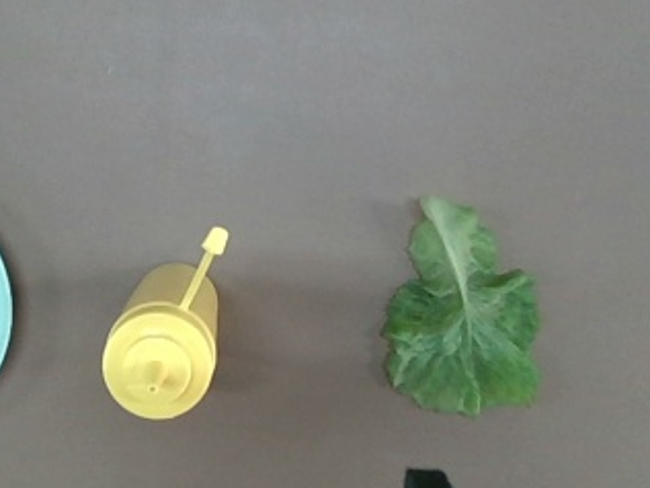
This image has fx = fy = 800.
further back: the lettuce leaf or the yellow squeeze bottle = The lettuce leaf
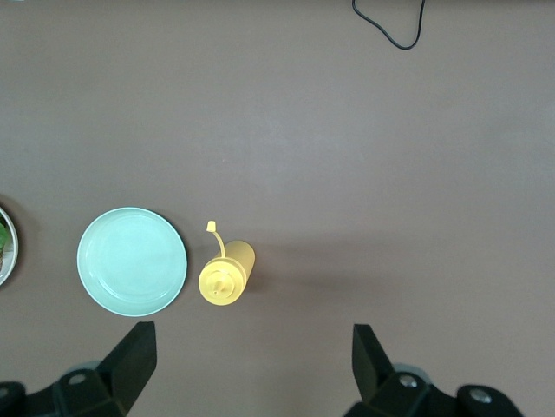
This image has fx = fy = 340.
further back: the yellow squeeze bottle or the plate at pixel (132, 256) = The plate
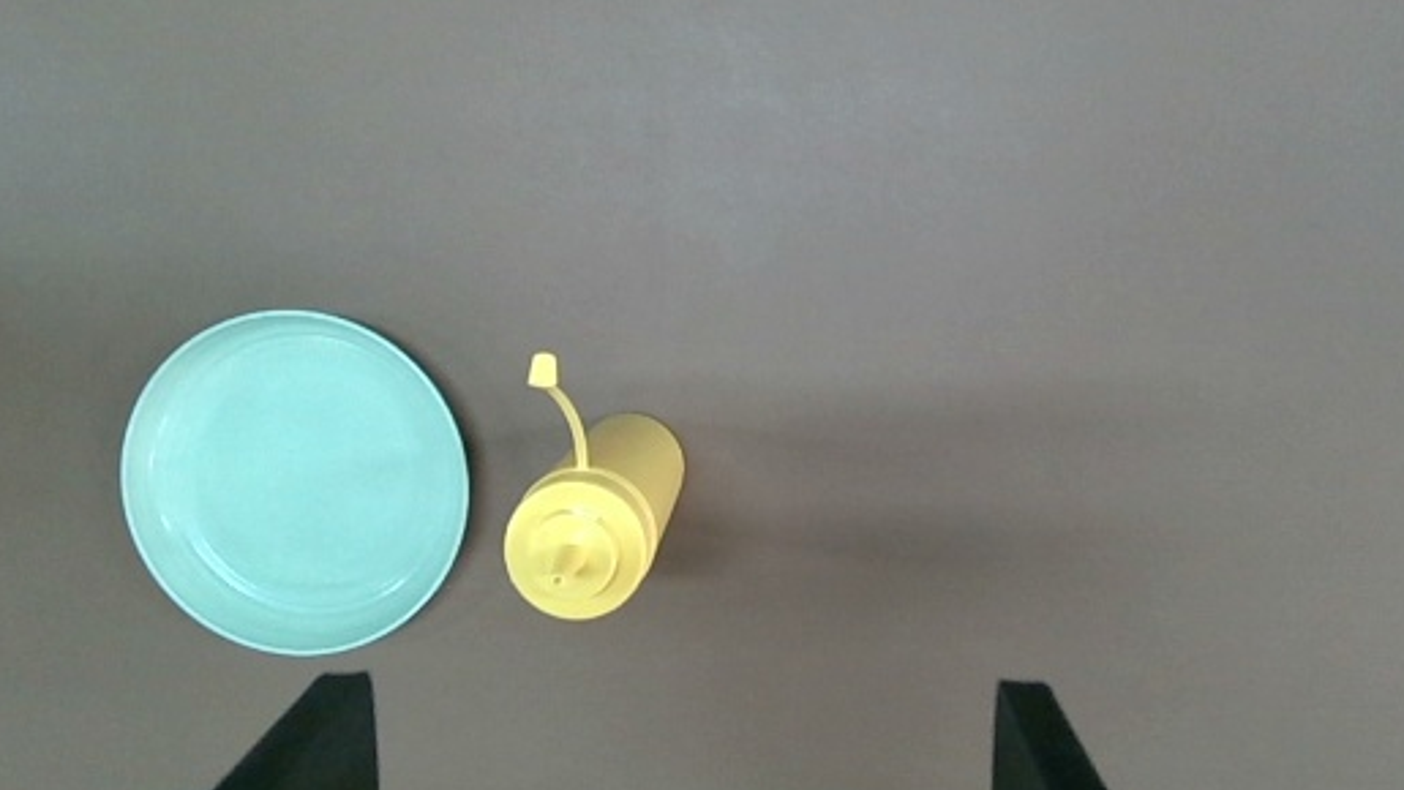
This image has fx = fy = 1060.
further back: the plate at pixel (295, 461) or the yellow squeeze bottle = The plate
